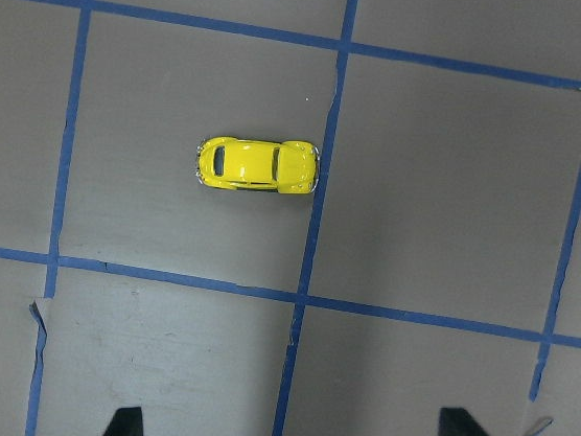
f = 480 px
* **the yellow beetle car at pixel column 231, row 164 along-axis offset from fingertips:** 11 inches.
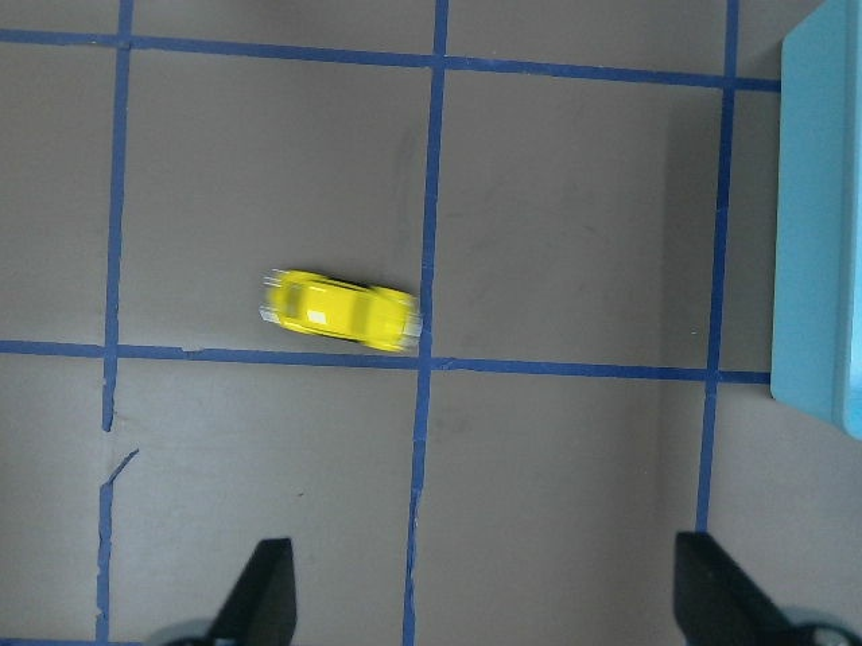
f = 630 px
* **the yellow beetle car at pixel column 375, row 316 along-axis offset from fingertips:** 13 inches.
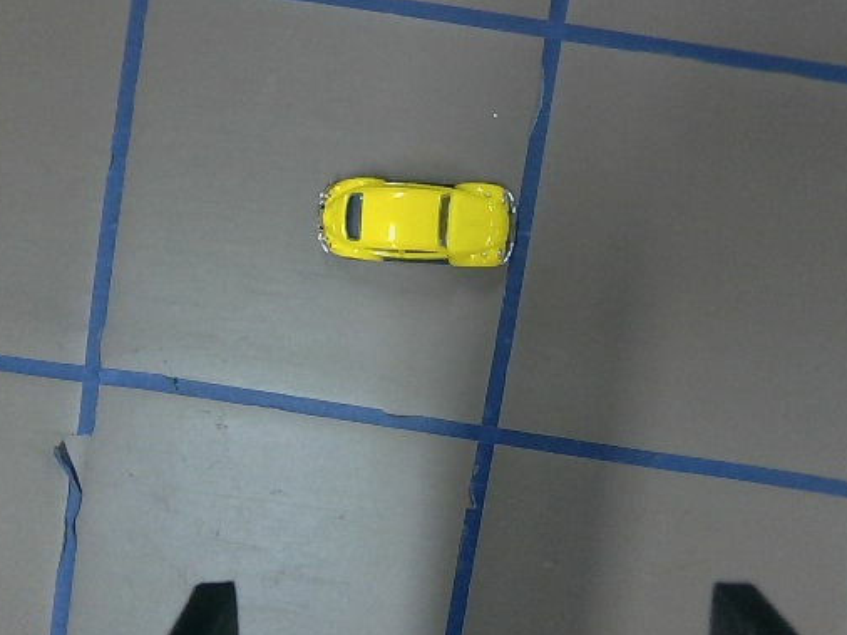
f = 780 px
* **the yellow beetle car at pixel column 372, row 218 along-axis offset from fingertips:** 11 inches.
